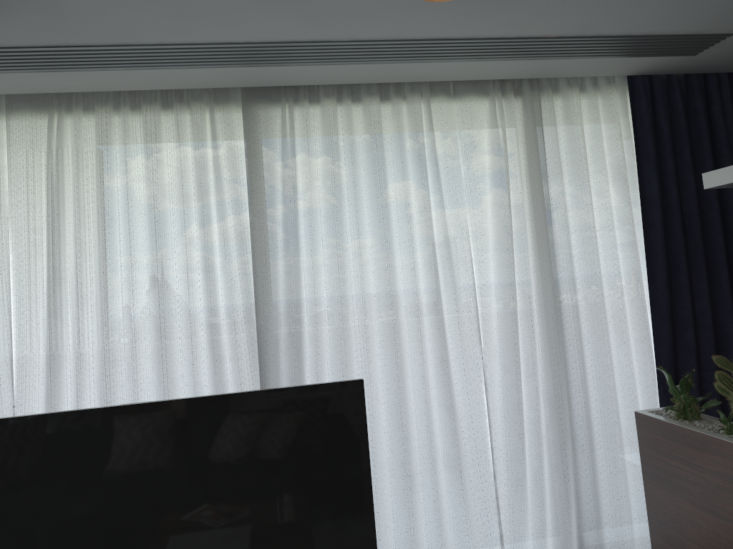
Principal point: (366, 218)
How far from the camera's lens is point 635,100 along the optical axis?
11.3ft

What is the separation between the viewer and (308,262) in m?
3.11

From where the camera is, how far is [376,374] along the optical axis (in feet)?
10.2

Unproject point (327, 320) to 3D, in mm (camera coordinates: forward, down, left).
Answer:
(3127, 507, 193)

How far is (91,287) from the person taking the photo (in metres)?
3.00

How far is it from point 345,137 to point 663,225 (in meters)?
1.73

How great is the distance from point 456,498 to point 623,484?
0.87 meters

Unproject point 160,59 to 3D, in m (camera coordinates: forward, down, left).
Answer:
(2.63, -0.66, 0.85)

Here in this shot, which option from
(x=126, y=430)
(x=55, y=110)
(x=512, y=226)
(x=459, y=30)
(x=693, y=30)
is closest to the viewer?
(x=126, y=430)

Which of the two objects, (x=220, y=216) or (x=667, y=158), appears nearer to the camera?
(x=220, y=216)

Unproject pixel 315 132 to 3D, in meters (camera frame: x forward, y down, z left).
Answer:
(3.22, -0.44, 0.26)

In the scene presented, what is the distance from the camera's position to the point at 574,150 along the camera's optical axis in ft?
11.1

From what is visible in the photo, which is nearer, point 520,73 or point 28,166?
point 28,166

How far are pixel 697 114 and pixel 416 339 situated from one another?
198 centimetres

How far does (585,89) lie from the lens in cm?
348

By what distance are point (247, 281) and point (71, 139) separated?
3.56ft

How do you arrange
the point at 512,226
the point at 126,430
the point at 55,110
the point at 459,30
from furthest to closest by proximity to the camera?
the point at 512,226
the point at 55,110
the point at 459,30
the point at 126,430

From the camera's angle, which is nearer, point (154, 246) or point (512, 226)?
point (154, 246)

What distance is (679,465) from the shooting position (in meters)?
2.25

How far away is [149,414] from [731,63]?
331 centimetres

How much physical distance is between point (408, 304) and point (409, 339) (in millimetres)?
178

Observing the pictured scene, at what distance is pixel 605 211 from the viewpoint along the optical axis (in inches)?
133

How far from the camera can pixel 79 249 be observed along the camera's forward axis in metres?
2.96
